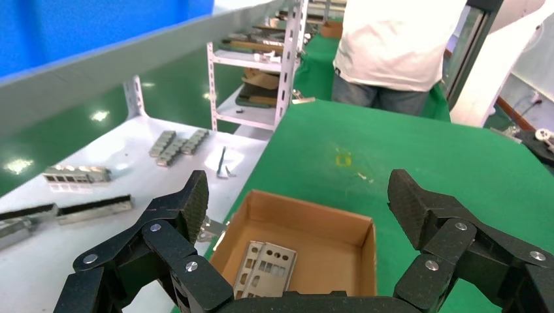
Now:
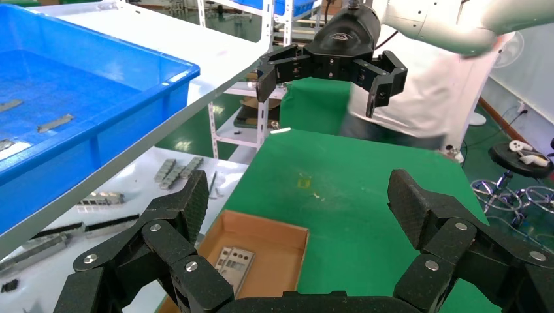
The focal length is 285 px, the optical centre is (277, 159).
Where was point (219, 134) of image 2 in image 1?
[219, 111]
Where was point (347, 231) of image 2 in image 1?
hidden
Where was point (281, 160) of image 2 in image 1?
[310, 133]
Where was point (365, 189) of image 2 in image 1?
[420, 170]
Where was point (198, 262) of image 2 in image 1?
on the gripper
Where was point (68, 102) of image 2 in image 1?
out of view
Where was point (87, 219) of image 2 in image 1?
[61, 200]
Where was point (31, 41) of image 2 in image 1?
out of view
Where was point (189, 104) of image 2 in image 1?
[215, 14]
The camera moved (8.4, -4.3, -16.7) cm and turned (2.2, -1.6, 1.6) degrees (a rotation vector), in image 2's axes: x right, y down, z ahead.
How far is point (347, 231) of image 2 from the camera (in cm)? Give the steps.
Match in image 1: hidden, so can't triangulate
Depth ~ 62.3 cm
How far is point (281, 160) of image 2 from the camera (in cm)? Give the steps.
Match in image 1: (310, 133)
Lens distortion: small
Corrected for the turn = (310, 133) rotated by (-2.2, 1.6, -1.6) degrees = (317, 143)
Parallax in x = 317 - 281 = 36 px
Pixels from centre = 317 - 277 = 40 px
Depth = (focal length * move right - pixels from centre * move ahead) / parallax = (285 * 8.4 - 40 * (-16.7)) / 36 = (2394 - (-668)) / 36 = 3062 / 36 = 85.1 cm
